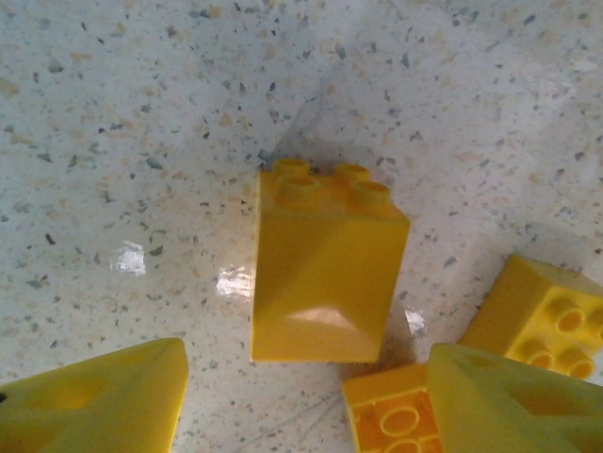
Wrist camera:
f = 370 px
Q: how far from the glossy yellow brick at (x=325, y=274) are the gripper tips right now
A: 1.1 in.
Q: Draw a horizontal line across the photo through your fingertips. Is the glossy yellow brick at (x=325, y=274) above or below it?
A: Above.
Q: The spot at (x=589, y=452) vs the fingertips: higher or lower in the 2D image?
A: Lower.
